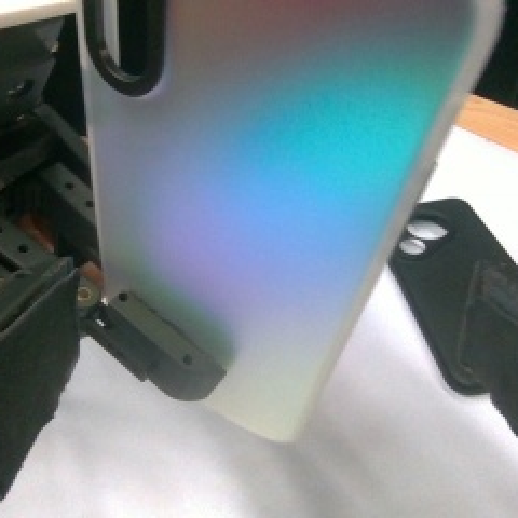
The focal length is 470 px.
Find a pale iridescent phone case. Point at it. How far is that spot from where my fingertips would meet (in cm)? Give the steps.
Where the fingertips would meet: at (258, 285), depth ≈ 11.2 cm
Pale iridescent phone case: at (262, 160), depth ≈ 8.1 cm
Forward = object depth - fingertip depth = 8.1 - 11.2 = -3.1 cm
Right of the fingertips ≈ -0.2 cm
Down from the fingertips ≈ -2.3 cm
Distance = sqrt(forward^2 + right^2 + down^2) = sqrt((-3.1)^2 + (-0.2)^2 + (-2.3)^2) = 3.9 cm
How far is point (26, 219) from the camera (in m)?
0.175
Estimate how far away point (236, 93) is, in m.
0.077
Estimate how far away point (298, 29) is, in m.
0.067
